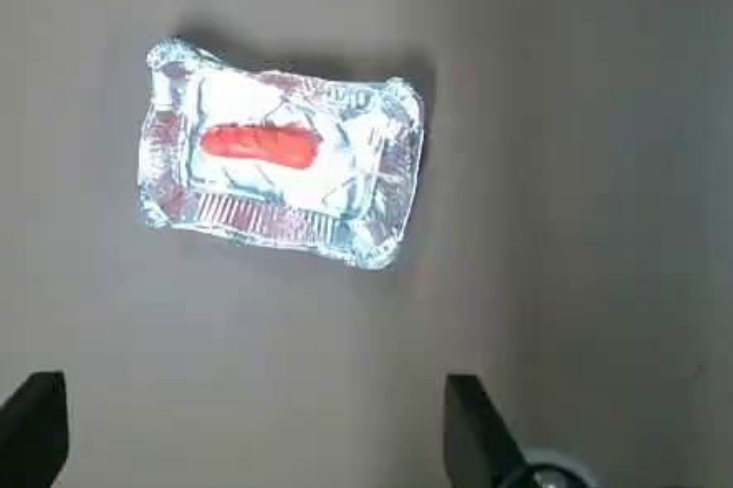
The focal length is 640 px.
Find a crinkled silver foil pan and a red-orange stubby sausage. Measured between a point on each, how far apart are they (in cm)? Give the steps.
Crinkled silver foil pan: at (366, 234), depth ≈ 53.2 cm
Red-orange stubby sausage: at (260, 146), depth ≈ 52.8 cm
Offset across the image ≈ 11.3 cm
Depth offset = 53.2 - 52.8 = 0.4 cm
Total distance = √(offset across the image² + depth offset²) = √(11.3² + 0.4²) = 11.3 cm
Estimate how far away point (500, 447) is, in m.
0.107
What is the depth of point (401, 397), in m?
0.604
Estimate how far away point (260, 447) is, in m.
0.628
